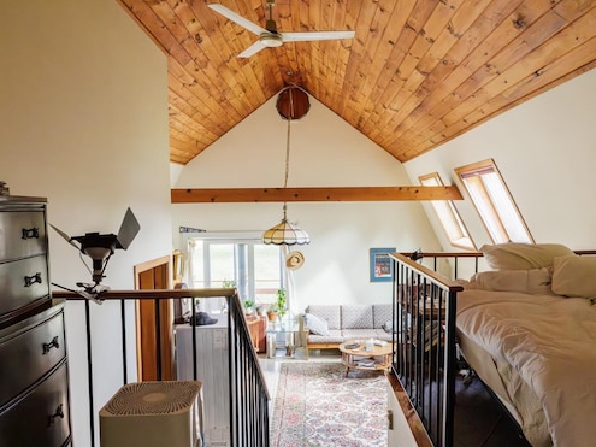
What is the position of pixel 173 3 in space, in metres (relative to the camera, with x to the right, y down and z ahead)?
(-0.89, -1.59, 3.08)

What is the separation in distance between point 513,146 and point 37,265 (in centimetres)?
369

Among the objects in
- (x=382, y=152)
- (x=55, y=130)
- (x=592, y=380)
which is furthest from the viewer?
(x=382, y=152)

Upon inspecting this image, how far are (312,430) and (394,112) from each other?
13.0ft

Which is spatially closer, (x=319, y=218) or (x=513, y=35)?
(x=513, y=35)

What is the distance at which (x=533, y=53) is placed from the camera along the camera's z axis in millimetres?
2551

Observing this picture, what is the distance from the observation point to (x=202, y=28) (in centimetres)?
356

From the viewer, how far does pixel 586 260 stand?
2362 mm

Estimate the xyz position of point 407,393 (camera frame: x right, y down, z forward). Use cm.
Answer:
(72, 111, 265)

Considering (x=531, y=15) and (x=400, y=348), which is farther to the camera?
(x=400, y=348)

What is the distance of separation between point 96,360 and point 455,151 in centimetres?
409

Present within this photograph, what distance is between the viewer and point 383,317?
293 inches

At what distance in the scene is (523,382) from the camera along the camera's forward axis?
1.55 meters

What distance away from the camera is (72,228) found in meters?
2.28

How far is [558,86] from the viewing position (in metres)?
2.72

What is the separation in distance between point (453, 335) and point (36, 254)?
154 cm

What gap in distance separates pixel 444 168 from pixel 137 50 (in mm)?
3867

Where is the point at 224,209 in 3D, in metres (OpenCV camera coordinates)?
(-1.32, -0.26, 7.62)

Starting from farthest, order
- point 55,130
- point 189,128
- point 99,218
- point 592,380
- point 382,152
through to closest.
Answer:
1. point 382,152
2. point 189,128
3. point 99,218
4. point 55,130
5. point 592,380

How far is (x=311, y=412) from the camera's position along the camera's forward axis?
5.36 meters

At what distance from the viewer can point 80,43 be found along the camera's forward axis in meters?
2.39

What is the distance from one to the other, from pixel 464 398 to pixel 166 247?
285cm

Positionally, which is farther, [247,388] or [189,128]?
[189,128]
